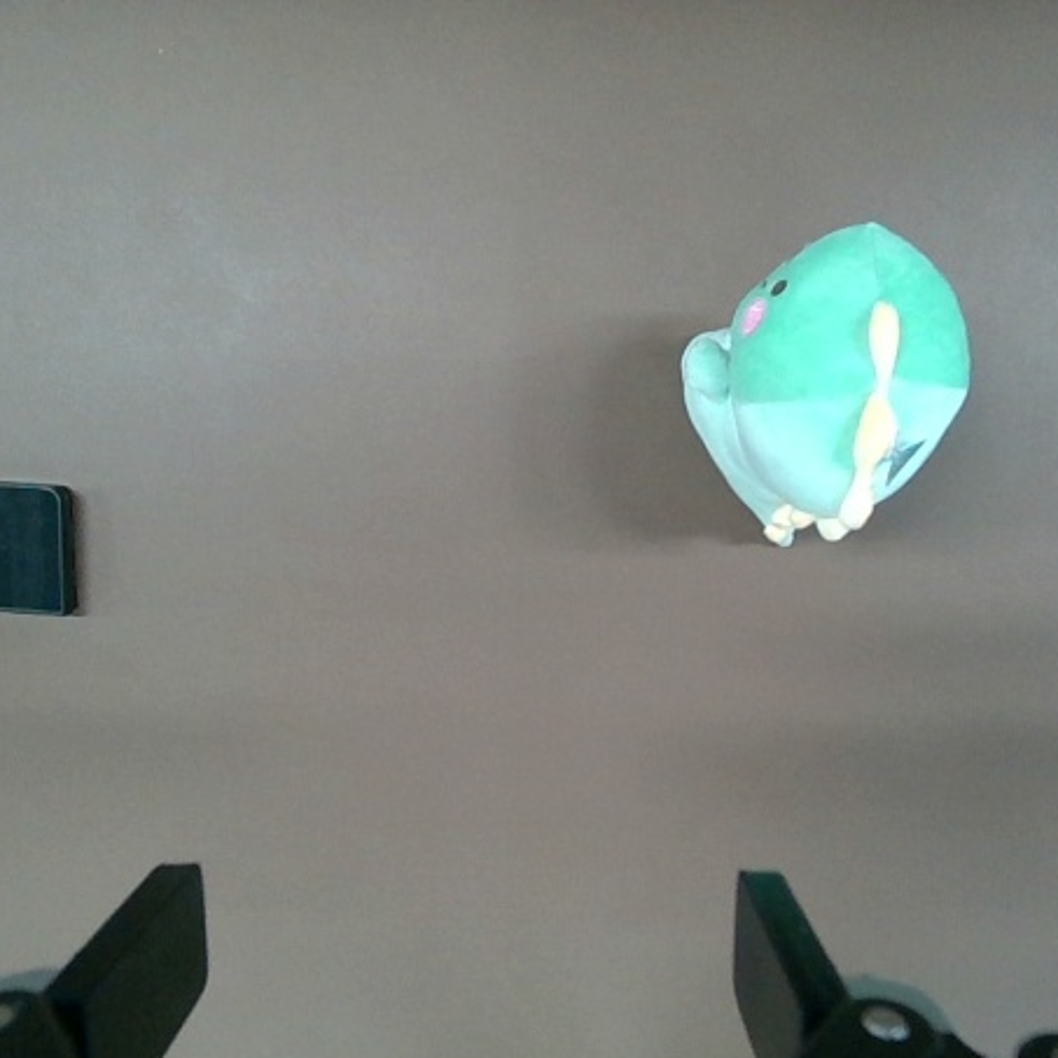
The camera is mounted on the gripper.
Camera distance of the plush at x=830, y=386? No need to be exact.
The camera is 0.38 metres from the plush at x=830, y=386.
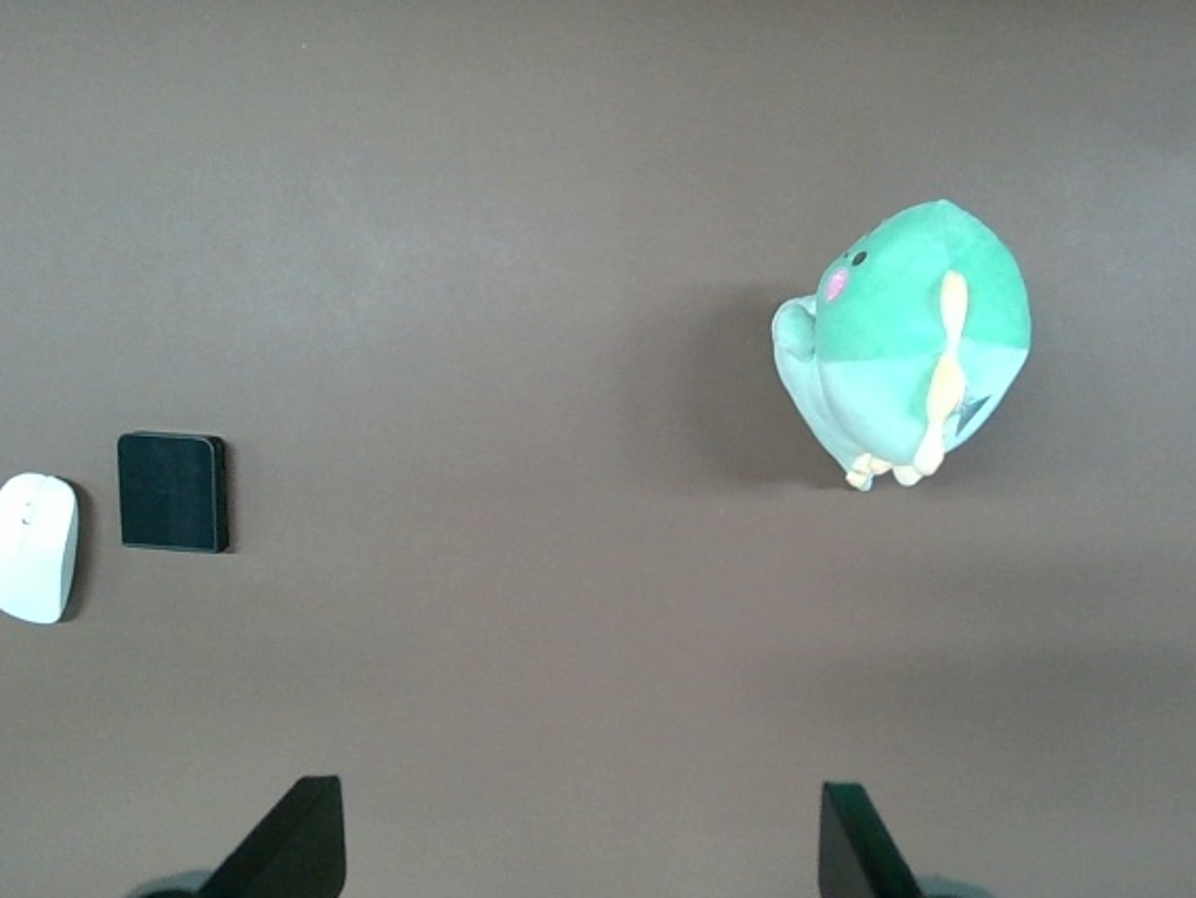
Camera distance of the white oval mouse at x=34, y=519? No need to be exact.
The camera is 0.59 metres from the white oval mouse at x=34, y=519.
